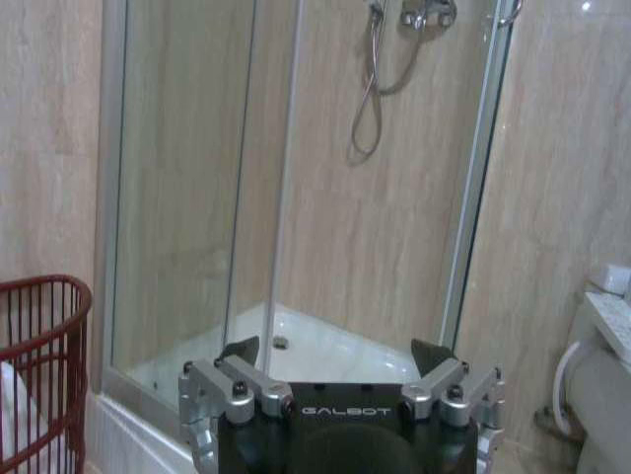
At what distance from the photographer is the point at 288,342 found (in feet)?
4.42

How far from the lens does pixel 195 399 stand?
164 mm

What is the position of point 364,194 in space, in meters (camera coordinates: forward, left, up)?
(1.365, -0.186, 0.140)

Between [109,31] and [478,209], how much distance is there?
0.98 meters

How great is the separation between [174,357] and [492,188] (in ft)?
3.72

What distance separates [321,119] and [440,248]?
644mm

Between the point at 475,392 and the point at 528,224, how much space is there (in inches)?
48.36

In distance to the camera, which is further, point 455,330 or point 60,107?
point 455,330

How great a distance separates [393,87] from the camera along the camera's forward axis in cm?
130.9

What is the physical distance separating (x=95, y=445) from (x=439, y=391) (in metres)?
0.97

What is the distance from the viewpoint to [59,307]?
0.72m

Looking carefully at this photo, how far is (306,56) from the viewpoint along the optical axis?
1.43 meters

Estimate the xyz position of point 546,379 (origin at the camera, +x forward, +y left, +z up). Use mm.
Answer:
(1157, -818, -385)

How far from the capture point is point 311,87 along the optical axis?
4.695 ft

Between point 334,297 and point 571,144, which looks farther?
point 334,297

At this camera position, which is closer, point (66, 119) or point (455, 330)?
point (66, 119)

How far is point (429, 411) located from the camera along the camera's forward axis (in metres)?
0.14

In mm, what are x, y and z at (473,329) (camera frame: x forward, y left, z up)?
(1239, -593, -265)

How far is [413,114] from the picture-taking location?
1.29 metres

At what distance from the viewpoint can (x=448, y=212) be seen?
121.1 cm

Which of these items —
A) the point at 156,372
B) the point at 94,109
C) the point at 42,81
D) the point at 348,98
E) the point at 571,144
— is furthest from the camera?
the point at 348,98

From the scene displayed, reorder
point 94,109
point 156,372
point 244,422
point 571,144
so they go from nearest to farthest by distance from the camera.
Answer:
point 244,422, point 94,109, point 156,372, point 571,144

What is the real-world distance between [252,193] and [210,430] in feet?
1.79
